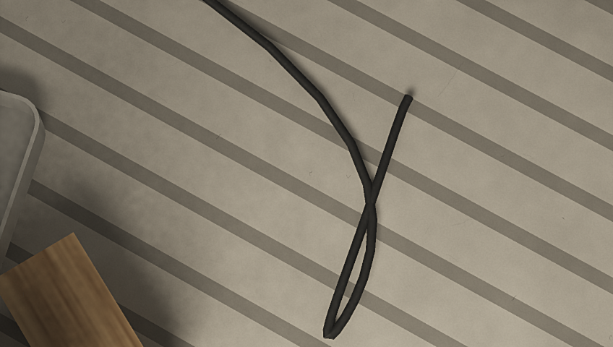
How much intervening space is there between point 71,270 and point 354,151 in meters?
0.176

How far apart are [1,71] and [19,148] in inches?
1.90

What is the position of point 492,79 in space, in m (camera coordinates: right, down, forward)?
(0.105, -0.053, 1.015)

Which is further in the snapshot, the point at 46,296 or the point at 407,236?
the point at 407,236

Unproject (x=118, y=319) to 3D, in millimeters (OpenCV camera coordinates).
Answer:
(-95, 74, 912)

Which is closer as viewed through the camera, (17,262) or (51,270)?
(51,270)

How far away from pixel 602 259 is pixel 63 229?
0.295m

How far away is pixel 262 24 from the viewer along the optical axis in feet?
3.364

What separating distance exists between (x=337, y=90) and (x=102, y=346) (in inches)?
8.20

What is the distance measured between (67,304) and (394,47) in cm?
24.4

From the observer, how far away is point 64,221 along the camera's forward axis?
99.1 centimetres

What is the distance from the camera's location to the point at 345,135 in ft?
3.281

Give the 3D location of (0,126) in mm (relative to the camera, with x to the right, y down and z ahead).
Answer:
(-170, -26, 1004)

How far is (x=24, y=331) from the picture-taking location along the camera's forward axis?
2.987ft

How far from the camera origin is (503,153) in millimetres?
1003

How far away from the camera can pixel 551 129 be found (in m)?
1.007

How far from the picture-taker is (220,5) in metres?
1.023

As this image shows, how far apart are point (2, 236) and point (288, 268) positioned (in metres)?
0.155

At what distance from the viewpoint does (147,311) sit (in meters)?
0.976

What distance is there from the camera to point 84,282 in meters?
0.918
